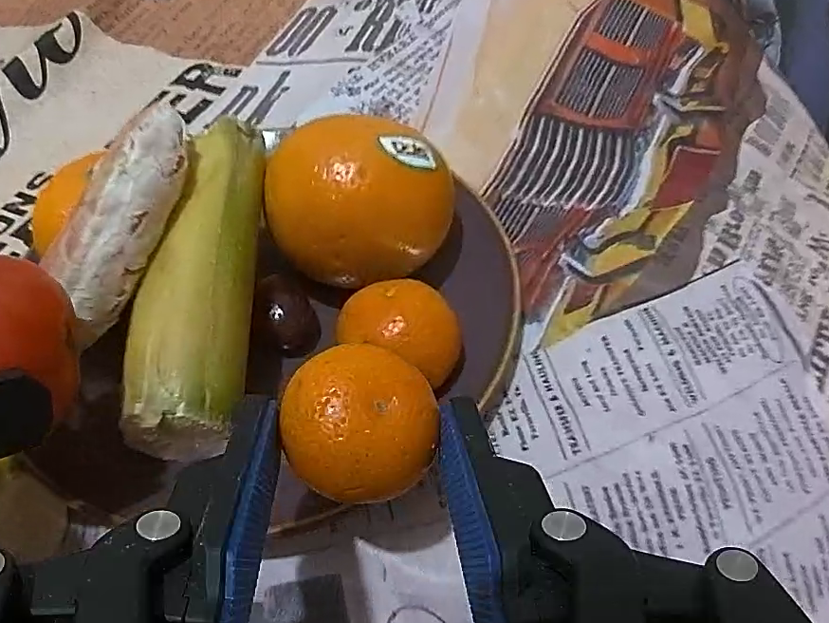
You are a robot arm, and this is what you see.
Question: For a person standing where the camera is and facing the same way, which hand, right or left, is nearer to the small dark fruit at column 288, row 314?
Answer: Left.

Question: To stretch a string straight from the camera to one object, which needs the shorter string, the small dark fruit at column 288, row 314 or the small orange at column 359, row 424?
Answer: The small orange.

